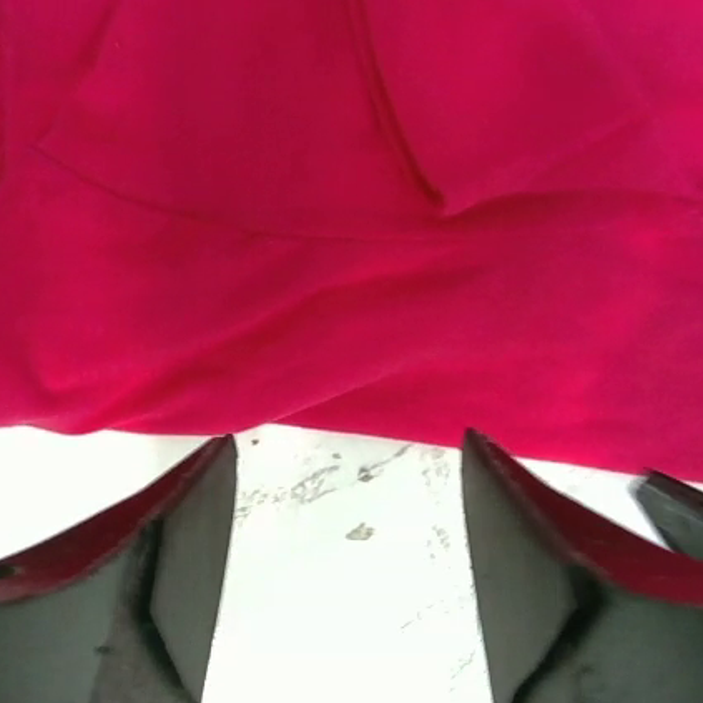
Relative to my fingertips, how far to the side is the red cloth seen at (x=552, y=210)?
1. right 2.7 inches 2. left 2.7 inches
1
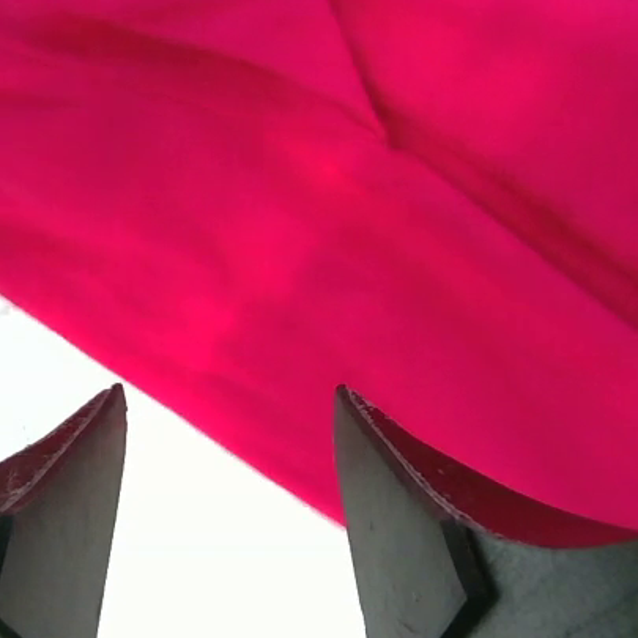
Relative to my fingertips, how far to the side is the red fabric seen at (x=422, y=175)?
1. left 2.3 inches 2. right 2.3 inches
2
